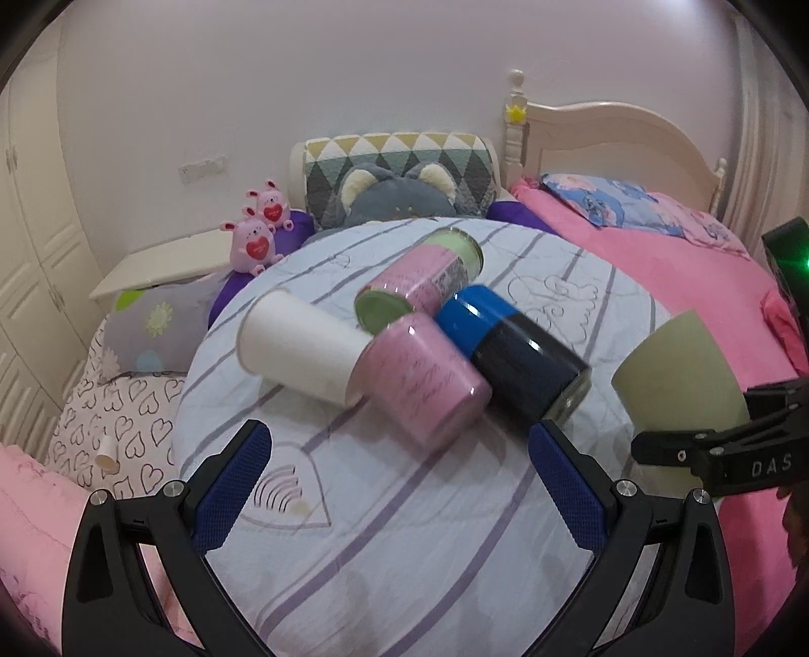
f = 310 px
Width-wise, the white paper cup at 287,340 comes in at 59 mm.
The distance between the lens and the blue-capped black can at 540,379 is 170 mm.
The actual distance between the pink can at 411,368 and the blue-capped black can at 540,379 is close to 78 mm.
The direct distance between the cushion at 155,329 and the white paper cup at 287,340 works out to 900 mm.
